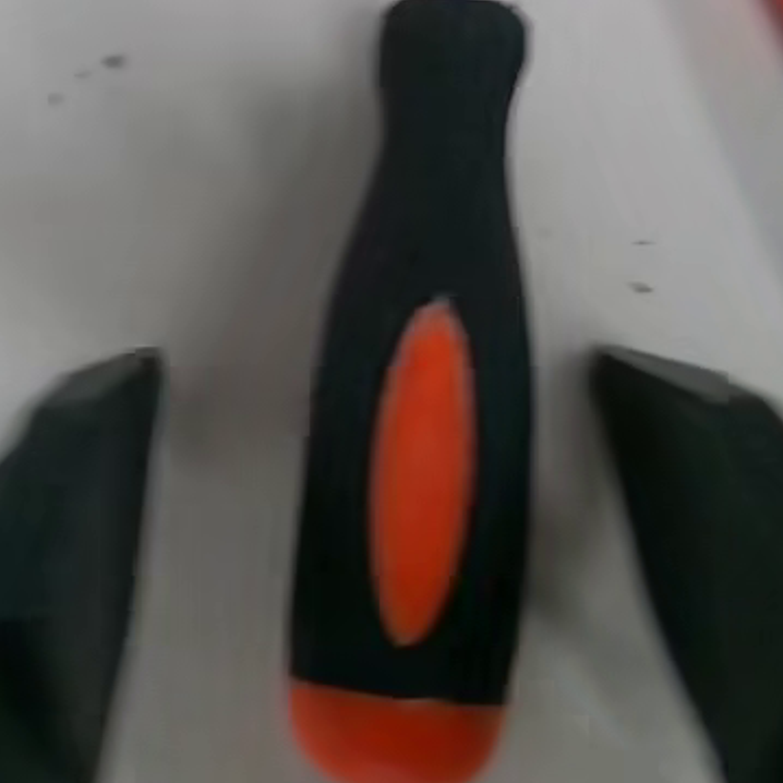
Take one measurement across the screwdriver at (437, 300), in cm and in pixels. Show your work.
Actual size ≈ 2.1 cm
Edge pixels: (331, 291), (525, 309)
Size in the image = √((525 − 331)² + (309 − 291)²) = 195 px
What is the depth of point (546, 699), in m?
0.09
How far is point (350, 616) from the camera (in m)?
0.08
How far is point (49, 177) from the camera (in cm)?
10.4
